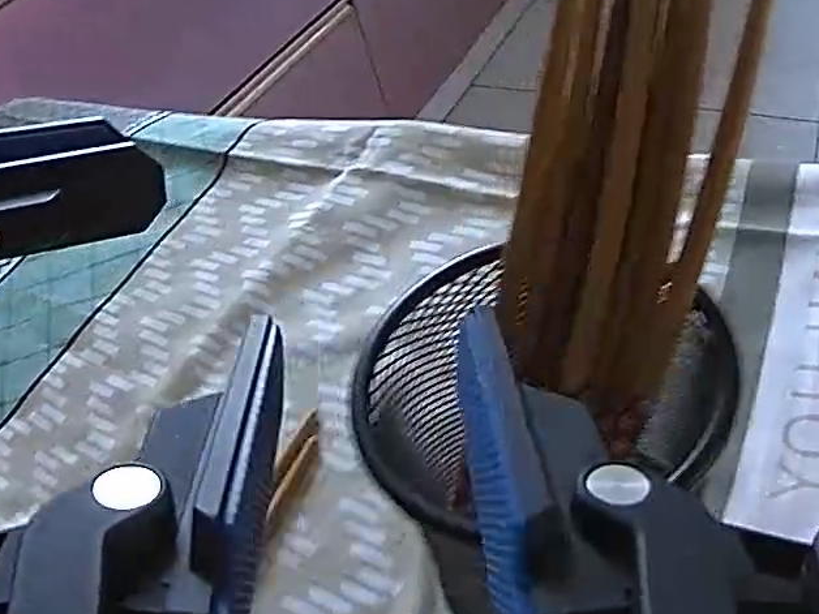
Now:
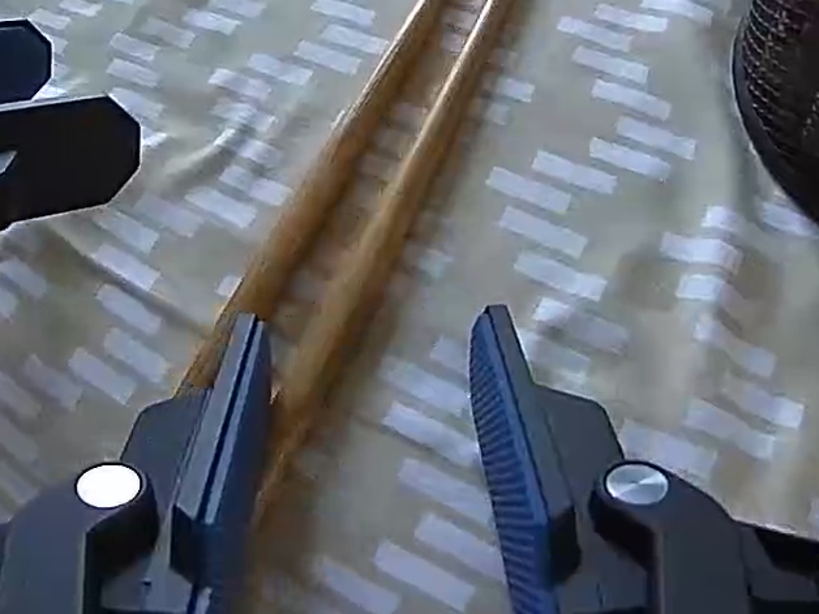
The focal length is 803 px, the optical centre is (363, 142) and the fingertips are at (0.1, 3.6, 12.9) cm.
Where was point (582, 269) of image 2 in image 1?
out of view
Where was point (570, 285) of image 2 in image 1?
out of view
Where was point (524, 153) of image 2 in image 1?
[304, 587]
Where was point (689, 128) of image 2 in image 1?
[400, 576]
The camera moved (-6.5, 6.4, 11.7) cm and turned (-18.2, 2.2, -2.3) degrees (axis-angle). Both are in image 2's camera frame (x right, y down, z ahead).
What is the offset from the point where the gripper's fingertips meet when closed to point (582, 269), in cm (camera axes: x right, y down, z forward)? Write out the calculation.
Match in image 1: out of view, so can't triangulate
Depth by eye ≈ 13.4 cm
Right of the camera ≈ 3.8 cm
Down from the camera ≈ 2.2 cm
From the fingertips = (right, down, depth) - fingertips = (3.8, 2.2, 13.4) - (0.1, 3.6, 12.9) = (3.7, -1.4, 0.5) cm
Would the fingertips close on that exact spot? maybe
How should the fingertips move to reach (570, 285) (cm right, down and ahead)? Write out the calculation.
Match in image 1: out of view, so can't triangulate
Depth by eye ≈ 13.3 cm
Right of the camera ≈ 3.6 cm
Down from the camera ≈ 2.5 cm
From the fingertips = (right, down, depth) - fingertips = (3.6, 2.5, 13.3) - (0.1, 3.6, 12.9) = (3.5, -1.1, 0.4) cm
Would the fingertips close on that exact spot? maybe
